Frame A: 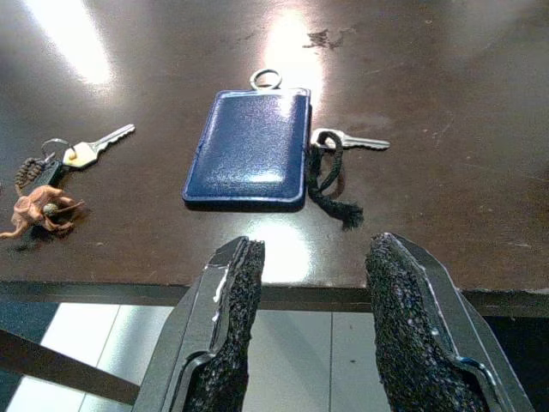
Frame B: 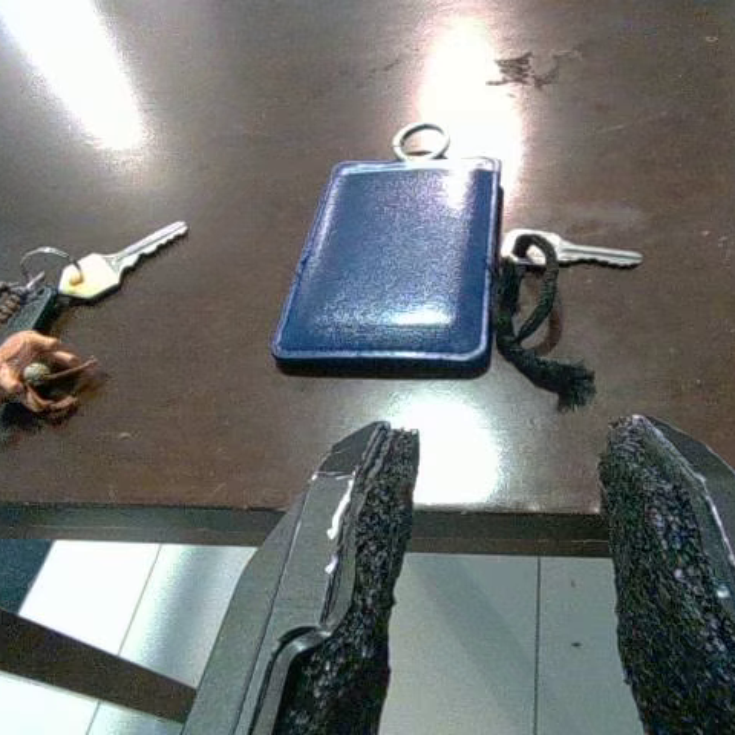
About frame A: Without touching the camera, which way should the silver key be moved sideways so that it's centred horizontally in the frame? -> right
